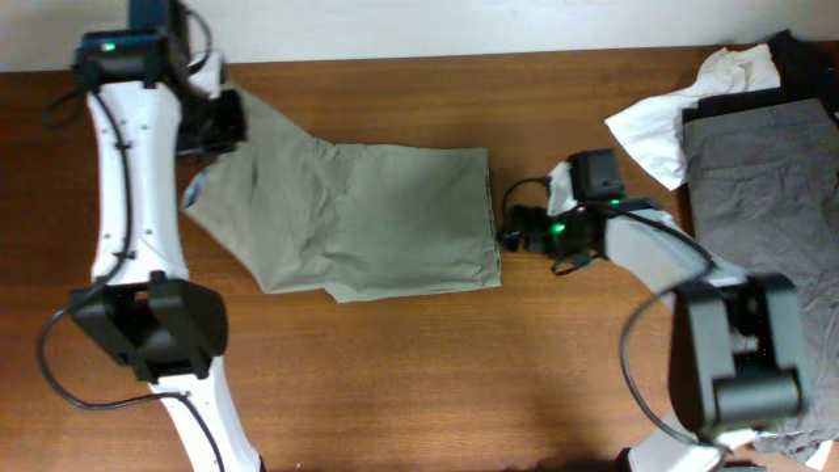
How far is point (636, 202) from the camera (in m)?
0.687
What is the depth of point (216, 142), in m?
0.706
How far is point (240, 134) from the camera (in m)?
0.705
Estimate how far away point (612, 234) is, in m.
0.656
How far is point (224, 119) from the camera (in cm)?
71.0
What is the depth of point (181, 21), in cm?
63.7
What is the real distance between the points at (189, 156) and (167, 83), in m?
0.186
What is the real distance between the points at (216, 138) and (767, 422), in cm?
62.7
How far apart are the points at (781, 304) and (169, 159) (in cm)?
54.1
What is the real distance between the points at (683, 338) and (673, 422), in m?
0.130
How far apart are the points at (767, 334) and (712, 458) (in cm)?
14.1
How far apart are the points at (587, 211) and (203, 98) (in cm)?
46.1
